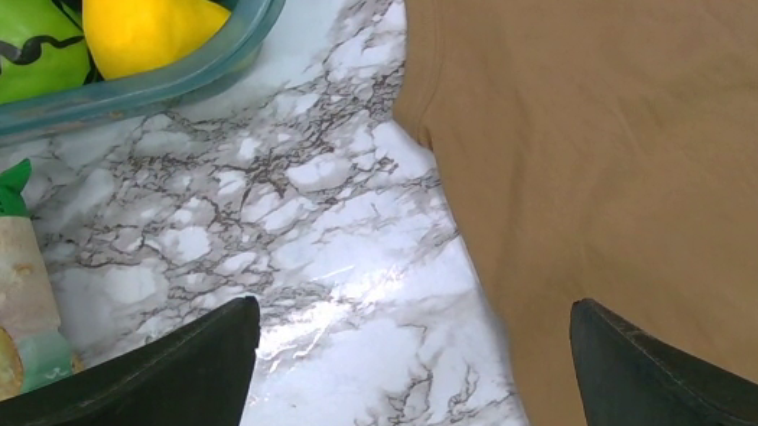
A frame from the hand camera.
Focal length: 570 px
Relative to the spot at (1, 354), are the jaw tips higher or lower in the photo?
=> In the photo, the jaw tips appear higher than the spot at (1, 354).
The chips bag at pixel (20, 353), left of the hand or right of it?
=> From what I can see, left.
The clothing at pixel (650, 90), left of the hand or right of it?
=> From what I can see, right.
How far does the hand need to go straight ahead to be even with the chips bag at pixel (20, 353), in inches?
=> Approximately 2.0 in.
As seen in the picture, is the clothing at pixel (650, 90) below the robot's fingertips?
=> No.
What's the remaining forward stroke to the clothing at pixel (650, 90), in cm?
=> 22.4 cm ahead.
